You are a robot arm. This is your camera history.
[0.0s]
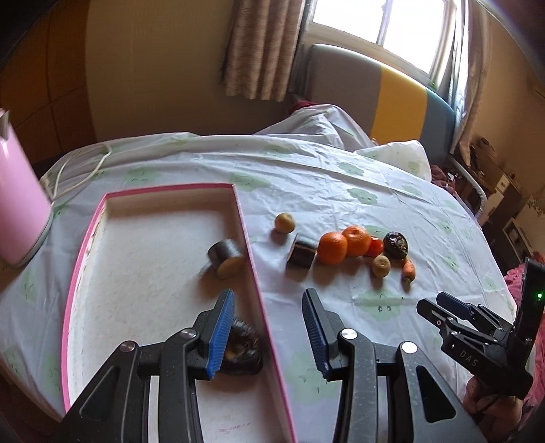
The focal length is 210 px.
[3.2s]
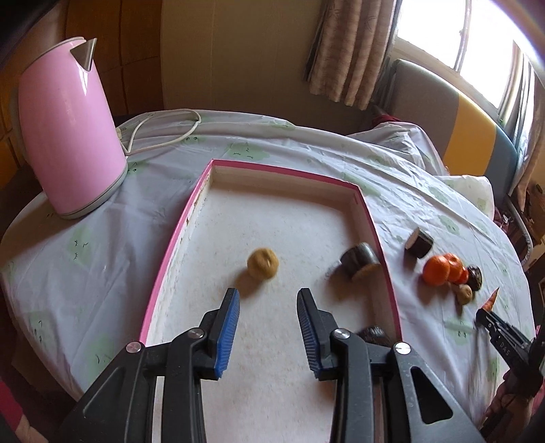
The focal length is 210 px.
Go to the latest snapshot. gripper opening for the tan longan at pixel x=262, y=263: 2.6cm
